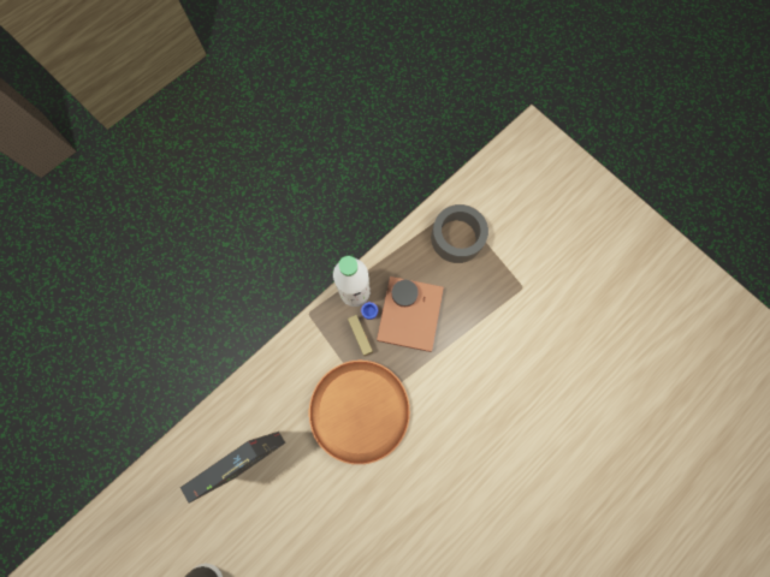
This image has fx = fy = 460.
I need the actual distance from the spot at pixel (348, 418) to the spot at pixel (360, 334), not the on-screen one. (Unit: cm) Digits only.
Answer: 16
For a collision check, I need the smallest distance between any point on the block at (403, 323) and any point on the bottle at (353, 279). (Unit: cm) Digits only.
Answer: 3
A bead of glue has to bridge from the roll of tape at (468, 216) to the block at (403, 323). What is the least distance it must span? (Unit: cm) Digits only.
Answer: 6
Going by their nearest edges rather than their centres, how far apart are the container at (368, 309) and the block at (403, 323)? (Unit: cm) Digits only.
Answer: 1
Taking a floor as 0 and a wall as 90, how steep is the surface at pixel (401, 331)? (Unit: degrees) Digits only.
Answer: 0
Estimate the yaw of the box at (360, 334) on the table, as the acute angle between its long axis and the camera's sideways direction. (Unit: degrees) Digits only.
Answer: 66
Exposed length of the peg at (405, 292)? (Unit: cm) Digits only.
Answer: 2
